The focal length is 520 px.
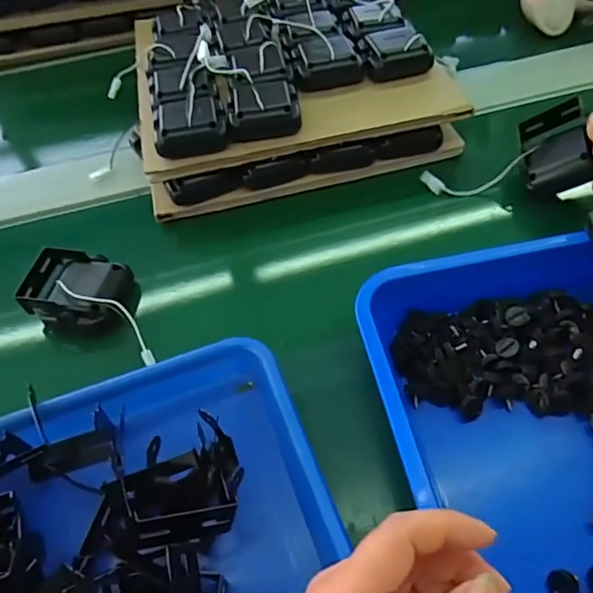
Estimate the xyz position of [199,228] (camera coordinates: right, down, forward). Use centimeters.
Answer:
(-10.6, -7.4, 57.3)

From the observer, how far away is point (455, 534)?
21.3cm

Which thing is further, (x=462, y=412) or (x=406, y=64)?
(x=406, y=64)

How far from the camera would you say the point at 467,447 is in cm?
37.2

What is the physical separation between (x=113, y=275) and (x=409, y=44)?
0.396 metres

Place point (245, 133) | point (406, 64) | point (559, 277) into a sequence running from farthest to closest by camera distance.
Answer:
point (406, 64)
point (245, 133)
point (559, 277)

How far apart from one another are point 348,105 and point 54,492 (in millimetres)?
450

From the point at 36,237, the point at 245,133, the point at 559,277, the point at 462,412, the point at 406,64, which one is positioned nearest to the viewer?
the point at 462,412

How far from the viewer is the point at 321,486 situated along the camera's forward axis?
1.093ft

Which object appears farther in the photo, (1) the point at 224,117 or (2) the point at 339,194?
(2) the point at 339,194

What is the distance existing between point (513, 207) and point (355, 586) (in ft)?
1.570

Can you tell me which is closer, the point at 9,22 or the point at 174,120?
the point at 174,120

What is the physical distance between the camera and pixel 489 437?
1.230 ft

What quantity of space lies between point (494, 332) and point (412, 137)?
0.785 feet

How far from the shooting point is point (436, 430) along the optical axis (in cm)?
37.8

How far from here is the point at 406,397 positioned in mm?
393

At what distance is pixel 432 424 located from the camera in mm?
381

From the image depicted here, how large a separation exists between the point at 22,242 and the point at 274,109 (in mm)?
458

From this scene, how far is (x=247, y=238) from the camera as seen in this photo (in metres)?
0.609

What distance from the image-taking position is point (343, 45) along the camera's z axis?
566 mm

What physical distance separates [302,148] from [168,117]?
13.5 cm

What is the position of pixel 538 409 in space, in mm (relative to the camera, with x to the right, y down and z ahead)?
(176, 82, 379)

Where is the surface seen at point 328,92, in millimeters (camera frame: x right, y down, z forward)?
(35, -223, 570)
